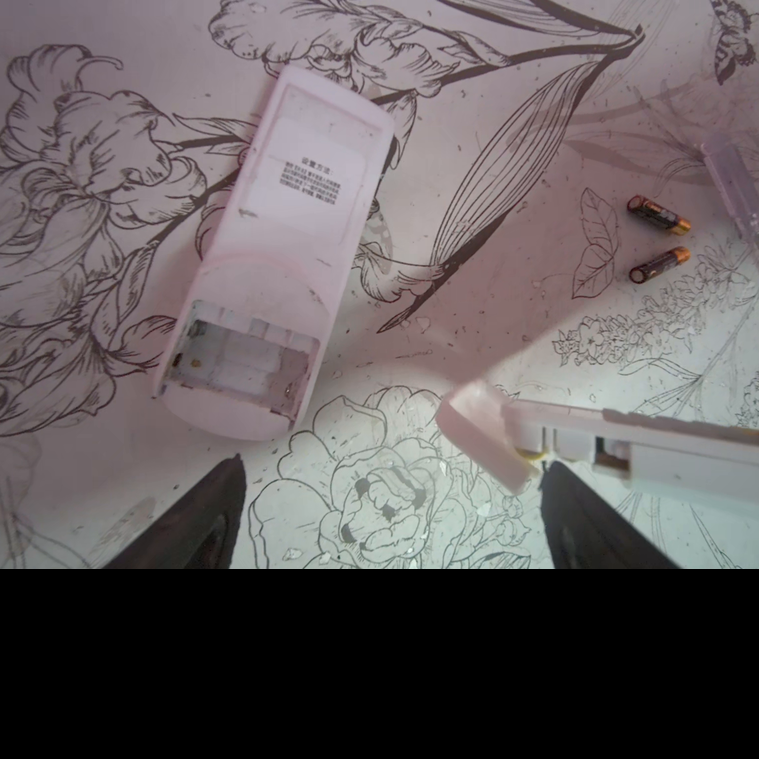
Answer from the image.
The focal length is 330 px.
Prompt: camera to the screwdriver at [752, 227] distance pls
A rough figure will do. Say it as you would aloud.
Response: two hundred thirty-five millimetres

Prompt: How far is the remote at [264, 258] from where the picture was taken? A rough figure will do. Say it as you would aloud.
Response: one hundred thirty-four millimetres

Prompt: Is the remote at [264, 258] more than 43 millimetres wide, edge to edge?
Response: yes

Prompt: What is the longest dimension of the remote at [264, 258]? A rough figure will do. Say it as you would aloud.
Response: one hundred forty-six millimetres

